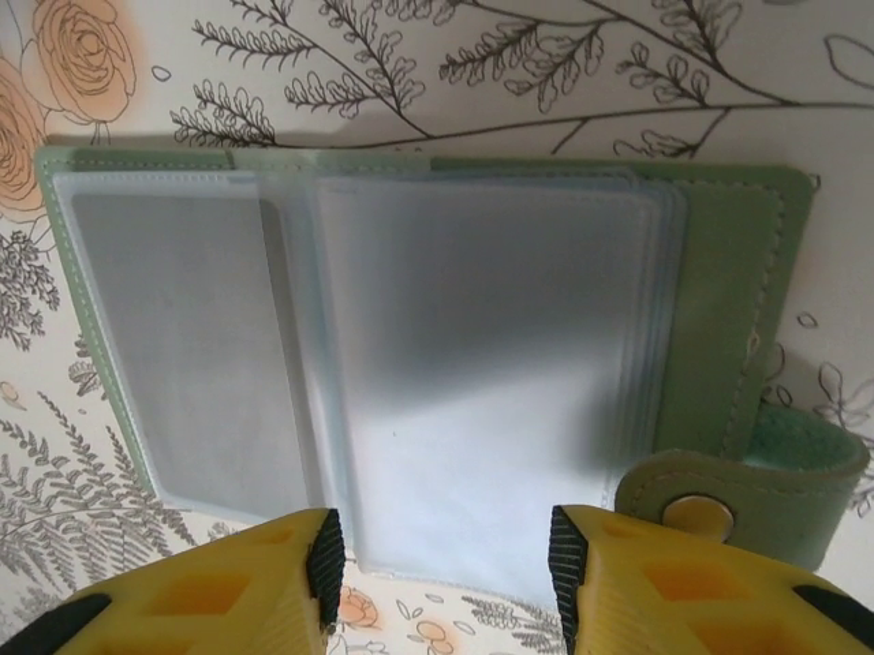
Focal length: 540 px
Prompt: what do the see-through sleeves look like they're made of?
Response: they look like clear, slightly cloudy plastic.

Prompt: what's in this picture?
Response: a green card holder with clear sleeves lies open on a floral-patterned surface, with a gripper's two yellow and black fingers at the bottom.

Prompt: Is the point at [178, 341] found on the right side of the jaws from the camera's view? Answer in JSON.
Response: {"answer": false}

